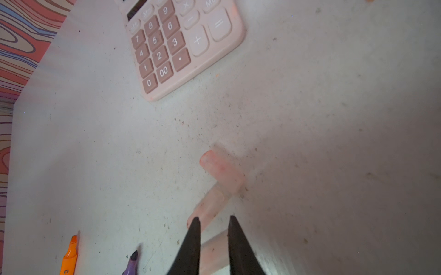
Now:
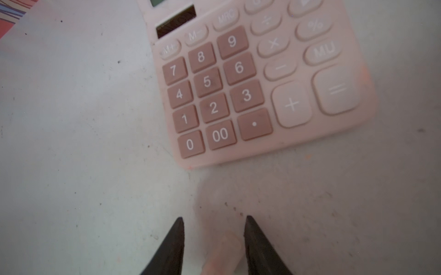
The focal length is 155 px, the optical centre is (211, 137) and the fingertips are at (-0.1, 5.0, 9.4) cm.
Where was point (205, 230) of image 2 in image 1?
[164, 138]
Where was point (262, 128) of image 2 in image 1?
[184, 60]
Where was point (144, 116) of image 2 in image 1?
[130, 80]
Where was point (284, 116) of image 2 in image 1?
[194, 48]
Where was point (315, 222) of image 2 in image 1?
[220, 113]
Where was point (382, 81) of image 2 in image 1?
[248, 14]
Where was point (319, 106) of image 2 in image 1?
[212, 37]
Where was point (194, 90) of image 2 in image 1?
[149, 48]
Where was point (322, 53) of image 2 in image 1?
[210, 3]
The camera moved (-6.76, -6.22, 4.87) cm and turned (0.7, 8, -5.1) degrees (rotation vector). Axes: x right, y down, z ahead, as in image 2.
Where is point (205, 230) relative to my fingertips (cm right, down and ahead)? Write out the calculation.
Match in image 1: (164, 138)
Lens distortion: small
Without the rotation = (164, 138) rotated by (-0.7, -8, 5.1) degrees = (139, 135)
Disparity in y = 135 - 230 = -95 px
Pixels from centre = 135 - 137 = -2 px
Depth = (focal length * move down - pixels from centre * move ahead) / disparity = (155 * (-6.22) - (-2) * 4.87) / (-95) = (-964.1 - (-9.74)) / (-95) = -954.36 / (-95) = 10.0 cm
Right of the camera: about -0.4 cm
Down from the camera: about 5.7 cm
From the fingertips = (right, down, depth) - fingertips = (-0.4, 5.7, 10.0) - (-0.1, 5.0, 9.4) = (-0.3, 0.7, 0.6) cm
If I closed now, would that point be between the fingertips? yes
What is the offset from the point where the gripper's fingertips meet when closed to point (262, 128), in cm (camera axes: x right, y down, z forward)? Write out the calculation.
Match in image 1: (184, 60)
Lens distortion: small
Without the rotation = (184, 60) rotated by (-0.7, -8, 5.1) degrees = (168, 57)
Disparity in x = 168 - 262 = -94 px
Pixels from centre = 168 - 211 = -43 px
Depth = (focal length * move right - pixels from centre * move ahead) / disparity = (155 * (-6.76) - (-43) * 4.87) / (-94) = (-1047.8 - (-209.41)) / (-94) = -838.39 / (-94) = 8.9 cm
Right of the camera = (x - centre x) * depth / focal length = (262 - 211) * 8.9 / 155 = 2.9 cm
Down from the camera = (y - centre y) * depth / focal length = (128 - 137) * 8.9 / 155 = -0.5 cm
From the fingertips = (right, down, depth) - fingertips = (2.9, -0.5, 8.9) - (-0.1, 5.0, 9.4) = (3.0, -5.5, -0.5) cm
If I closed now, would that point be between the fingertips? no
